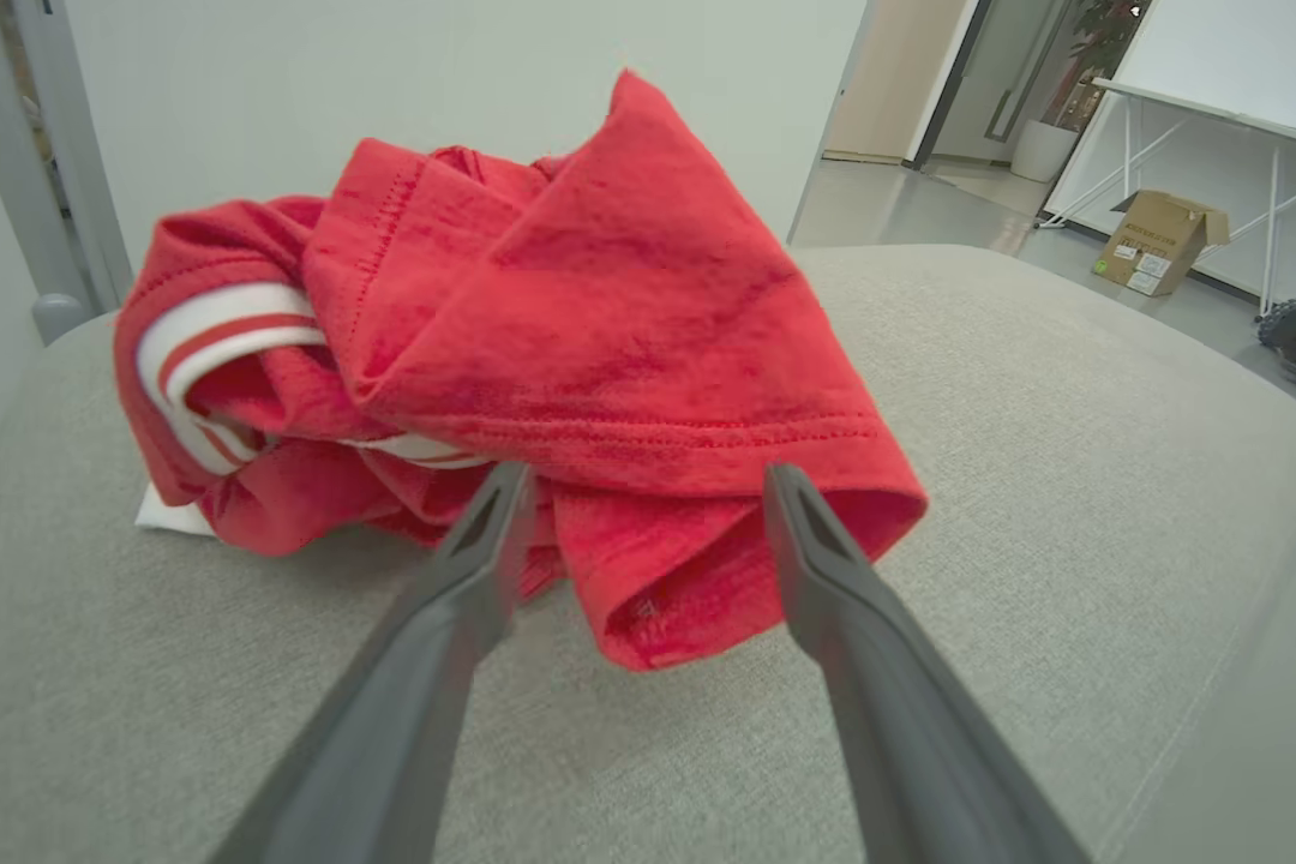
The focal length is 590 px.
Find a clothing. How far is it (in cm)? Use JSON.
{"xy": [550, 313], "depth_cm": 13.7}
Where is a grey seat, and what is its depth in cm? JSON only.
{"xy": [150, 646], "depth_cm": 18.4}
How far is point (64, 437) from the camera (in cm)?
25.9
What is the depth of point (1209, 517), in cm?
36.0
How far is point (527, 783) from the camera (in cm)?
16.6
